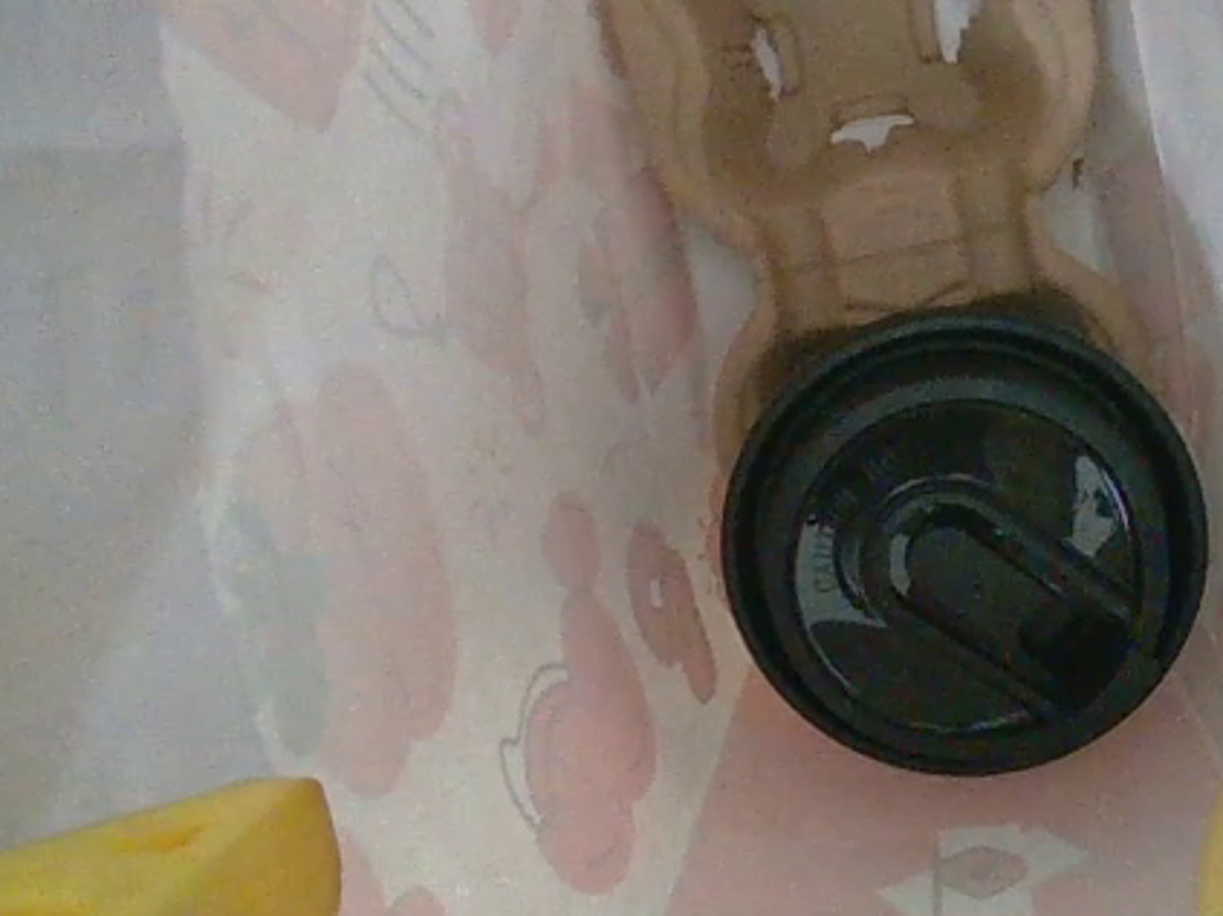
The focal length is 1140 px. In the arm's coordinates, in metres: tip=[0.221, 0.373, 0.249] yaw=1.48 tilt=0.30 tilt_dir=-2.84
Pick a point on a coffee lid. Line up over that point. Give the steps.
Coffee lid: pixel (964, 541)
Going straight down, the gripper lands at: (841, 509)
Gap right in the picture: about 0.021 m
Gap up in the picture: about -0.004 m
Picture right, in the arm's axes = (cos(yaw), sin(yaw)) = (cos(1.48), sin(1.48)) = (0.091, 0.996)
Picture up, in the arm's axes = (-sin(yaw), cos(yaw)) = (-0.996, 0.091)
Move = gap right * picture right + gap up * picture up = 0.021 * (0.091, 0.996) + (-0.004) * (-0.996, 0.091) = (0.006, 0.021) m
Goal = tip + move = (0.221, 0.373) + (0.006, 0.021) = (0.227, 0.394) m
Length of the move = sqrt(0.006^2 + 0.021^2) = 0.022 m
Already lined up (within 0.02 m)? 0.022 >= 0.02, so no
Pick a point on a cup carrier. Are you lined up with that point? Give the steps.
Cup carrier: pixel (848, 30)
Going straight down, the gripper lands at: (841, 509)
Gap right in the picture: about -0.006 m
Gap up in the picture: about 0.099 m
Picture right, in the arm's axes = (cos(yaw), sin(yaw)) = (cos(1.48), sin(1.48)) = (0.091, 0.996)
Picture up, in the arm's axes = (-sin(yaw), cos(yaw)) = (-0.996, 0.091)
Move = gap right * picture right + gap up * picture up = -0.006 * (0.091, 0.996) + 0.099 * (-0.996, 0.091) = (-0.099, 0.003) m
Goal = tip + move = (0.221, 0.373) + (-0.099, 0.003) = (0.122, 0.376) m
Length of the move = sqrt((-0.099)^2 + 0.003^2) = 0.099 m
Lined up (within 0.02 m)? 0.099 >= 0.02, so no
